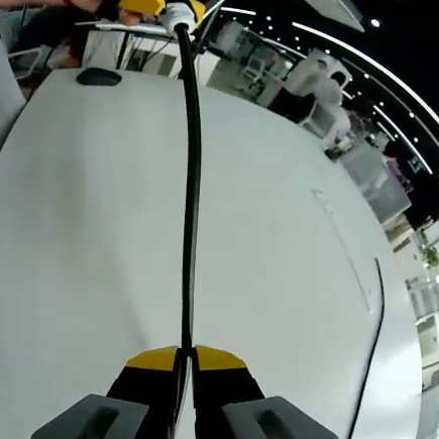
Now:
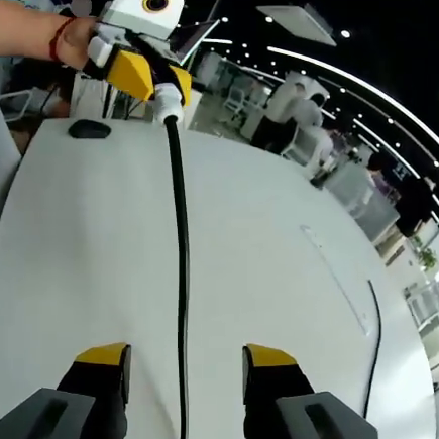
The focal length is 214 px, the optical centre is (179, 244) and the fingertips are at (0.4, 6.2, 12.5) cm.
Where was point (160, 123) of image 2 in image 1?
[170, 32]
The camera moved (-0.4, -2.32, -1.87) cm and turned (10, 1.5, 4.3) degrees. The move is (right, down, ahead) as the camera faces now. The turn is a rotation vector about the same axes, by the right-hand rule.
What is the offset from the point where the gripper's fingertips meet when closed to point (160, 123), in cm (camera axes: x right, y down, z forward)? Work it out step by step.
Match in image 1: (170, 32)
Lens distortion: too large to triangulate
Estimated depth ≈ 10.7 cm
Right of the camera ≈ -1.1 cm
Down from the camera ≈ -6.9 cm
From the fingertips = (right, down, depth) − fingertips = (-1.1, -6.9, 10.7) − (0.4, 6.2, 12.5) = (-1.5, -13.1, -1.8) cm
Between the fingers? no
